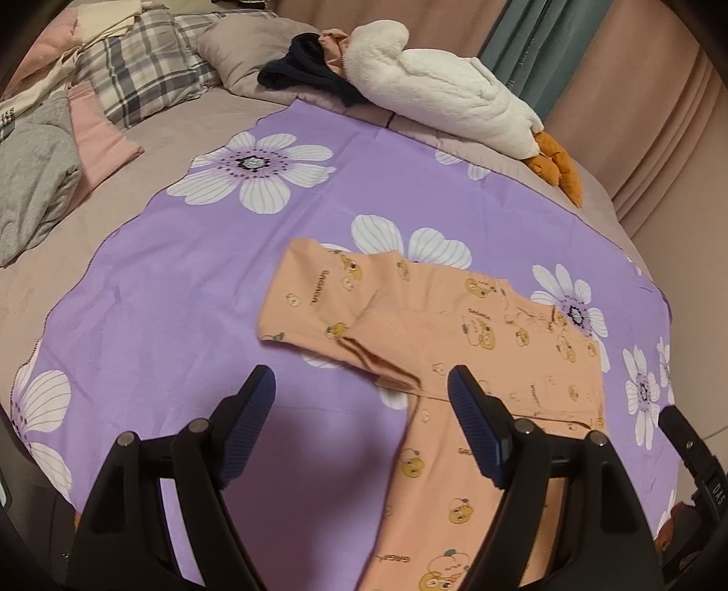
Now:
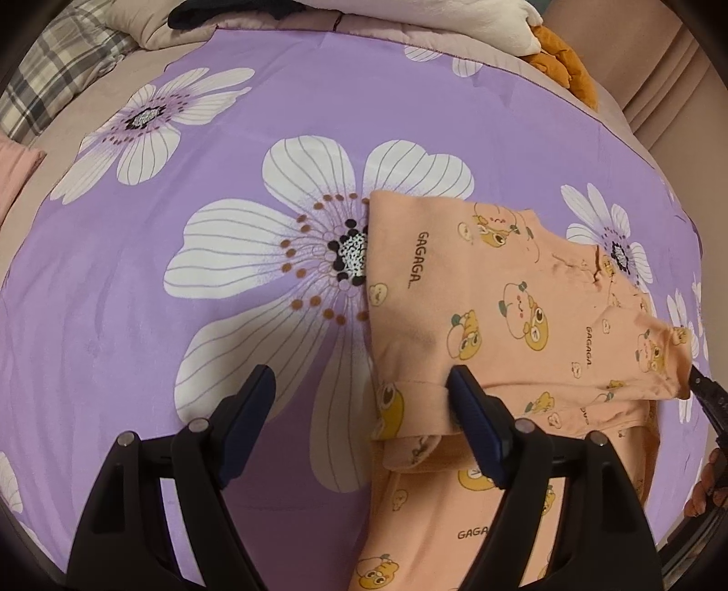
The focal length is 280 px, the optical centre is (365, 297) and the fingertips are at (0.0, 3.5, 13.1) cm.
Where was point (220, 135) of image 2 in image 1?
[322, 202]
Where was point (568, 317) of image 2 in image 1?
[526, 348]
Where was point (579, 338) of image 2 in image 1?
[534, 368]
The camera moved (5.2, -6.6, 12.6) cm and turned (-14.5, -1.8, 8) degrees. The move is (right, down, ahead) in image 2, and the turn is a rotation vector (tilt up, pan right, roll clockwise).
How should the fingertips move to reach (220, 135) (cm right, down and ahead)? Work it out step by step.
Same point in image 1: (322, 202)
Lens distortion: too large to triangulate
Depth: about 18.5 cm
Right of the camera: about -12.3 cm
Down from the camera: about -13.8 cm
Offset = (right, down, depth) - fingertips = (-12.3, -13.8, 18.5) - (0.0, 3.5, 13.1) = (-12.3, -17.3, 5.4) cm
Would closing now pinch that exact spot? no
